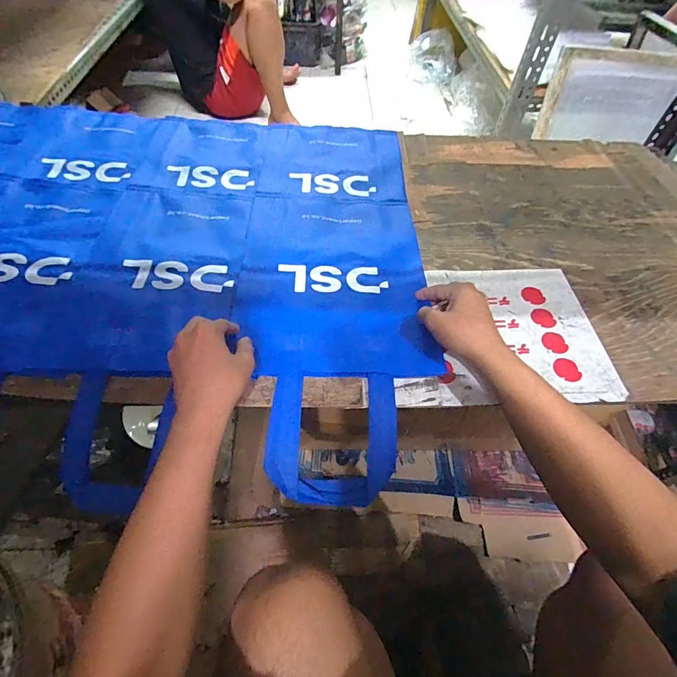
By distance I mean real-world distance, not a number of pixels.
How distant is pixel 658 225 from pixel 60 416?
115.6 cm

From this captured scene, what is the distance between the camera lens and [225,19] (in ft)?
4.93

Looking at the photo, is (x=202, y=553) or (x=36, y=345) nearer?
(x=202, y=553)

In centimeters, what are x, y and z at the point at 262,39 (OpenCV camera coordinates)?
(-29.8, -116.9, 154.5)

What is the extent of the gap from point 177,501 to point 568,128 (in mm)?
1462

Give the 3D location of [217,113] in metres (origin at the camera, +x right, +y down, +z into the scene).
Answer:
(-0.561, -1.042, 1.828)

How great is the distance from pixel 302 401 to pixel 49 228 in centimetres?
47.1

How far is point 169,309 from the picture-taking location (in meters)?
0.49

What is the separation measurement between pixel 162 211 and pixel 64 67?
77.1 centimetres

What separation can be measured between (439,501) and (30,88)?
51.16 inches

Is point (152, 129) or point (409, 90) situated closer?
point (152, 129)

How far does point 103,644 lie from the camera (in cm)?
25.1

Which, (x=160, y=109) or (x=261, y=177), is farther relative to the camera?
(x=160, y=109)

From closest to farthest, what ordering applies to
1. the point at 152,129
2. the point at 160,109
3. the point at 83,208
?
the point at 83,208
the point at 152,129
the point at 160,109

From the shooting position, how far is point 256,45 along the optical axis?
5.104 feet

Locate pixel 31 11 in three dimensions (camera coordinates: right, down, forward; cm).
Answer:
(-96.1, -102.4, 123.8)

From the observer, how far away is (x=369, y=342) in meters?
0.48

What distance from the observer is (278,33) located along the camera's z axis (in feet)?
5.05

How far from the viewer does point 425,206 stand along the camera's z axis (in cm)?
65.9

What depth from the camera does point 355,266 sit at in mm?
554

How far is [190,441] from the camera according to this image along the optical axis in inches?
12.92

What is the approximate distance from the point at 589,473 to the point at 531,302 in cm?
26.8

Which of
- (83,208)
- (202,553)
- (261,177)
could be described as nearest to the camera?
(202,553)
